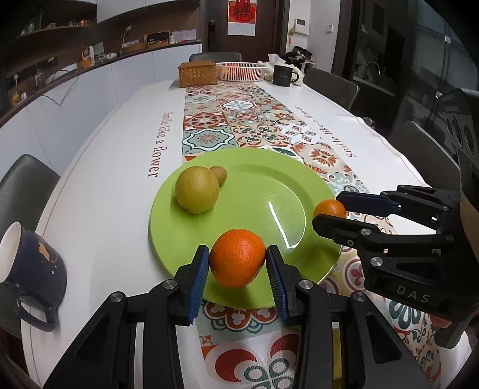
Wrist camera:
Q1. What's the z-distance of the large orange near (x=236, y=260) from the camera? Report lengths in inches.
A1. Approx. 4.1 in.

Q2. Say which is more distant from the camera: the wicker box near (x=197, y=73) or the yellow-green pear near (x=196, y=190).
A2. The wicker box.

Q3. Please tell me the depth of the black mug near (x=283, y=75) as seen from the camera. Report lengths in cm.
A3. Approx. 63.4 cm.

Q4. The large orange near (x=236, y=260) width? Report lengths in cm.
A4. Approx. 3.3 cm.

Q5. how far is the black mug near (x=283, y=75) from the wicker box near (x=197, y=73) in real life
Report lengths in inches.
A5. Approx. 14.2 in.

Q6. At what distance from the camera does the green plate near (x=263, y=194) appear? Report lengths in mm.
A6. Approx. 226 mm.

